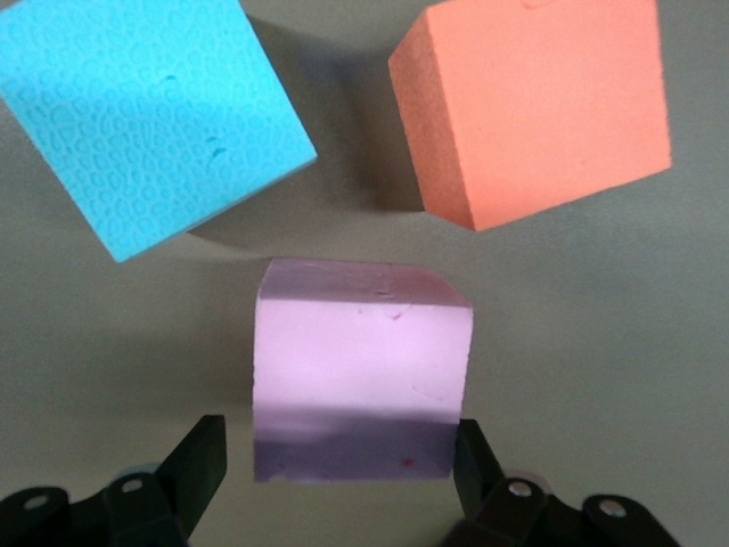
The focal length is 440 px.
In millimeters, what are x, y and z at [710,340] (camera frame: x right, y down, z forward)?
(169, 30, 216)

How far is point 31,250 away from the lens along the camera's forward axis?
167 millimetres

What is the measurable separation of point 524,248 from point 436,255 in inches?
1.56

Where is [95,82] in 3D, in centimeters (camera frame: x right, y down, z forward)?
(-6.4, -4.6, 10.3)

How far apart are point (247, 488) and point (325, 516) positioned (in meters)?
0.040

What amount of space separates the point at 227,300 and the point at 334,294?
6.7 cm

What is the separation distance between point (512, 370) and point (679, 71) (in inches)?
5.75

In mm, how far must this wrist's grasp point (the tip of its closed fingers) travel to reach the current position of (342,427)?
33

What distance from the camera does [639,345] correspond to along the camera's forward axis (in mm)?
212

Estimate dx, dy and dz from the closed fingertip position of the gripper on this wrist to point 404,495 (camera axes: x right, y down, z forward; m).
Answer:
(0.028, 0.044, 0.051)

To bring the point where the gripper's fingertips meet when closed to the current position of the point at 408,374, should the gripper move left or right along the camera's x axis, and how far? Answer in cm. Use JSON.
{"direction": "right", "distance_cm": 2.3}

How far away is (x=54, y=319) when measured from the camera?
174mm

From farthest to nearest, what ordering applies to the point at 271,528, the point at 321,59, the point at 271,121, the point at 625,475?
the point at 625,475
the point at 271,528
the point at 321,59
the point at 271,121

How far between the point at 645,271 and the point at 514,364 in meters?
0.074

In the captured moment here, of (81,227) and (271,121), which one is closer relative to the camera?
(271,121)

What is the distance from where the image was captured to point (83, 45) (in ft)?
0.331

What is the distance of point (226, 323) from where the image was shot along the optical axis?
7.21 inches

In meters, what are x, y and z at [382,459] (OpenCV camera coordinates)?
(0.005, 0.058, 0.140)

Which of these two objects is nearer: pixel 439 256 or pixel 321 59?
pixel 321 59

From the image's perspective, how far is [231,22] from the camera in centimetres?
10.4

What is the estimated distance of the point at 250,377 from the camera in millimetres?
190

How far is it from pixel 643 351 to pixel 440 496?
122 mm

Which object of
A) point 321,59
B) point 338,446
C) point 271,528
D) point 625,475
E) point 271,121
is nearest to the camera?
point 271,121

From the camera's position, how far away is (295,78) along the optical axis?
0.164 meters

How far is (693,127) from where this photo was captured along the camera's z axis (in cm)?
19.0

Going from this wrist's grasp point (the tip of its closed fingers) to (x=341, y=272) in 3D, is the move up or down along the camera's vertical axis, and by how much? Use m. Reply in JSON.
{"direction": "up", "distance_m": 0.064}
